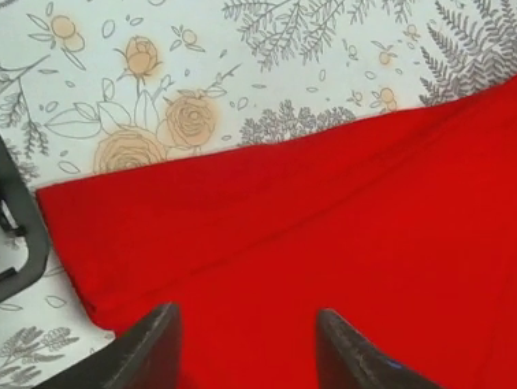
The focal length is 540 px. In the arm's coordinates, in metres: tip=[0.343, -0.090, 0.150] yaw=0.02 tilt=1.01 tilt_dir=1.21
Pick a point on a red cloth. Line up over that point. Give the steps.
Red cloth: pixel (497, 232)
Where the gripper would land: (116, 296)
Error right in the picture: about 0.288 m
Error up in the picture: about 0.041 m
Picture right, in the arm's axes = (cos(yaw), sin(yaw)) = (cos(0.02), sin(0.02)) = (1.000, 0.020)
Picture up, in the arm's axes = (-sin(yaw), cos(yaw)) = (-0.020, 1.000)
Move = error right * picture right + error up * picture up = 0.288 * (1.000, 0.020) + 0.041 * (-0.020, 1.000) = (0.287, 0.047) m
Goal = tip + move = (0.343, -0.090) + (0.287, 0.047) = (0.630, -0.043) m
Distance to move = sqrt(0.287^2 + 0.047^2) = 0.291 m
Lined up before moving (within 0.02 m)? 0.291 >= 0.02, so no
